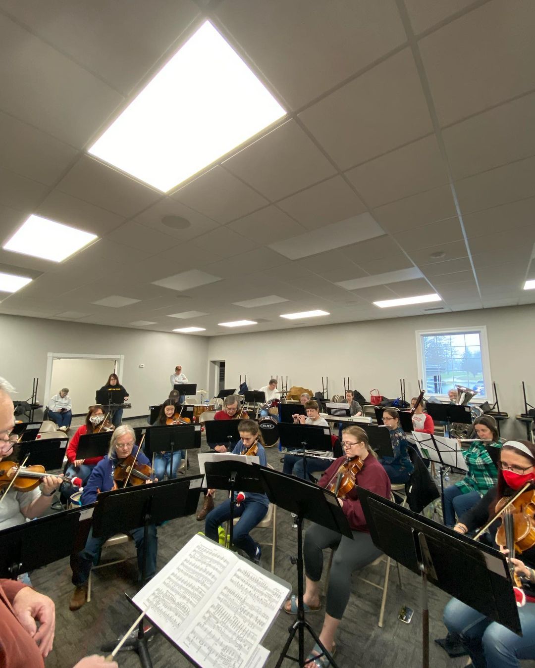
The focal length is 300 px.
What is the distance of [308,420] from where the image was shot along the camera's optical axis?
4.43 meters

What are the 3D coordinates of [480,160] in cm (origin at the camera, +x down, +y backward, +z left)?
(-119, -207, -146)

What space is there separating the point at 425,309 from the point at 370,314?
4.17 feet

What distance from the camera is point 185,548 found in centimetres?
120

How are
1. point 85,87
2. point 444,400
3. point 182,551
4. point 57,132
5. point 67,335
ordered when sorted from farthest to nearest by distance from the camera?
point 67,335
point 444,400
point 57,132
point 85,87
point 182,551

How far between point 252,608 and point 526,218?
12.1ft

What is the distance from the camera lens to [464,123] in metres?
1.75

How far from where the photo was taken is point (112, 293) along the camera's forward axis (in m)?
5.58

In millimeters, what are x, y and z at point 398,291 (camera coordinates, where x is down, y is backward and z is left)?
(-761, -5355, -2319)

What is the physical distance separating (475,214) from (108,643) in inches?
169

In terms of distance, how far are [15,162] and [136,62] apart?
1.31 meters

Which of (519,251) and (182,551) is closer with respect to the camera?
(182,551)

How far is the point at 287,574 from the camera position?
2.50 meters

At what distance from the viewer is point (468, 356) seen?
7164 millimetres

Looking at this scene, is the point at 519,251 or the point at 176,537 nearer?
the point at 176,537

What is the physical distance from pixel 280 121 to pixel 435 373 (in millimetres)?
7472

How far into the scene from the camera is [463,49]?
134 cm

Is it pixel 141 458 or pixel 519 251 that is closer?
pixel 141 458

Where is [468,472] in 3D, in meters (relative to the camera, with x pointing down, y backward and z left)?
(1.27, -2.77, -1.85)

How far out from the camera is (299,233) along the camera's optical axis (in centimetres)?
316

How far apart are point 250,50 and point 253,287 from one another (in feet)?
12.6

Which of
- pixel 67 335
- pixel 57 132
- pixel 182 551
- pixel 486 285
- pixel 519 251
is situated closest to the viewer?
pixel 182 551

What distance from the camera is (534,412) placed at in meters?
5.83
